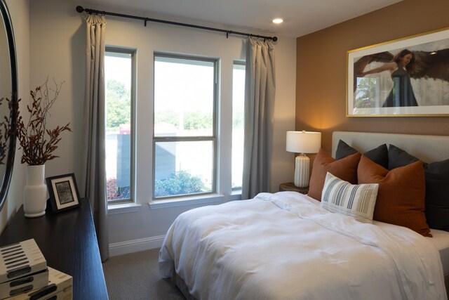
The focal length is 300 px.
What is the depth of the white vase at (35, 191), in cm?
196.0
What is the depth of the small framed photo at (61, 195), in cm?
218.4
